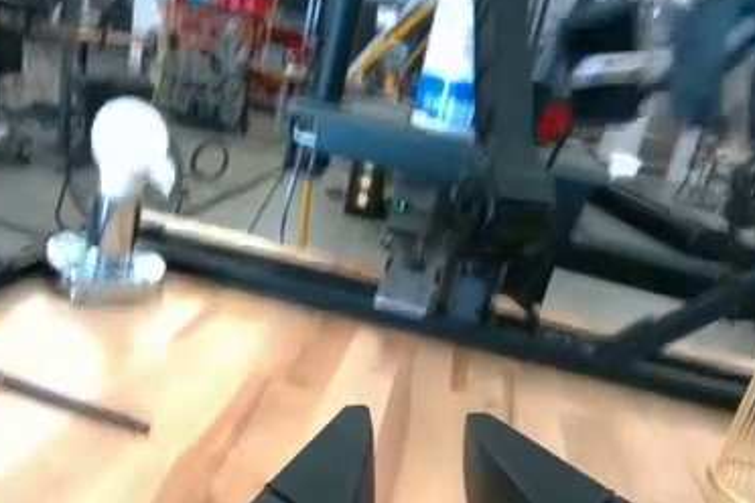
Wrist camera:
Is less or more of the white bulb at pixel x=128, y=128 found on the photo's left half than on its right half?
more
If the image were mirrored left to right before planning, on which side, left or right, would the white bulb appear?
right
